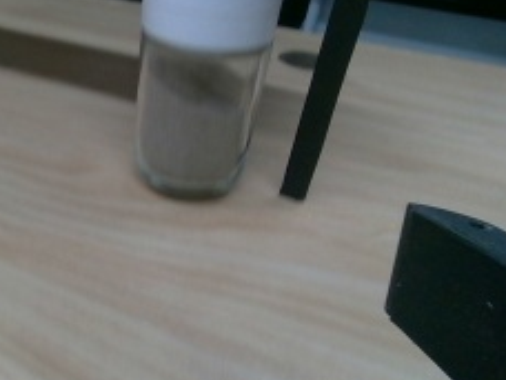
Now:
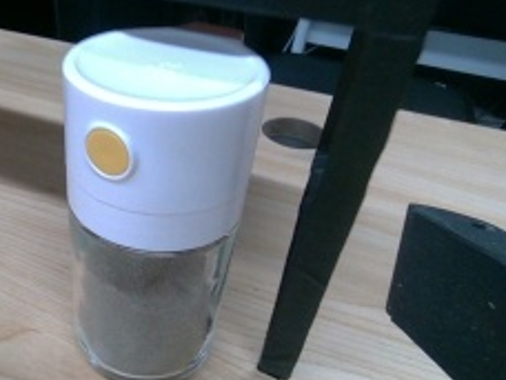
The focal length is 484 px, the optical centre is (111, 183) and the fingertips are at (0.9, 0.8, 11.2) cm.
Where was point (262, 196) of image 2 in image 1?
[278, 98]
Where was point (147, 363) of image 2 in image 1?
[196, 167]
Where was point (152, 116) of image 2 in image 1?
out of view
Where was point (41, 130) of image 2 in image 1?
[81, 51]
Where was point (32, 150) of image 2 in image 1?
[77, 63]
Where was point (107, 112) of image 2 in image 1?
out of view
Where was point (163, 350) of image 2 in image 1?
[209, 153]
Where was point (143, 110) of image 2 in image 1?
out of view
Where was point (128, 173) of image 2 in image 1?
out of view
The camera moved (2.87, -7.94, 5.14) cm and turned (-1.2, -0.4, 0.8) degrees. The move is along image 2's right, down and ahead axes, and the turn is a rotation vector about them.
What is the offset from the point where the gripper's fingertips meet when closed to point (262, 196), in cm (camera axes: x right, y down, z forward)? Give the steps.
Match in image 1: (278, 98)
Lens distortion: small
Corrected for the turn = (278, 98) rotated by (1.2, 0.4, -0.8) degrees = (281, 85)
Shift in y = 85 - 196 = -111 px
Pixels from centre = 85 - 183 = -98 px
Depth = (focal length × move down - pixels from centre × move ahead) / shift = (484 × (-7.94) - (-98) × 5.14) / (-111) = (-3842.96 - (-503.72)) / (-111) = -3339.24 / (-111) = 30.1 cm
Right of the camera = (x - centre x) × depth / focal length = (262 - 111) × 30.1 / 484 = 9.4 cm
Down from the camera = (y - centre y) × depth / focal length = (196 - 183) × 30.1 / 484 = 0.8 cm
Offset = (right, down, depth) - fingertips = (9.4, 0.8, 30.1) - (0.9, 0.8, 11.2) = (8.5, 0.0, 18.9) cm
If I closed now, would that point be between the fingertips? no
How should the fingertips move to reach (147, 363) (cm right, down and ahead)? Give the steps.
Match in image 1: (196, 167)
Lens distortion: small
Corrected for the turn = (196, 167) rotated by (1.2, 0.4, -0.8) degrees = (199, 156)
Shift in y = 156 - 363 = -207 px
Pixels from centre = 156 - 183 = -27 px
Depth = (focal length × move down - pixels from centre × move ahead) / shift = (484 × (-7.94) - (-27) × 5.14) / (-207) = (-3842.96 - (-138.78)) / (-207) = -3704.18 / (-207) = 17.9 cm
Right of the camera = (x - centre x) × depth / focal length = (147 - 111) × 17.9 / 484 = 1.3 cm
Down from the camera = (y - centre y) × depth / focal length = (363 - 183) × 17.9 / 484 = 6.7 cm
Offset = (right, down, depth) - fingertips = (1.3, 6.7, 17.9) - (0.9, 0.8, 11.2) = (0.4, 5.9, 6.7) cm
If I closed now, would that point be between the fingertips? no
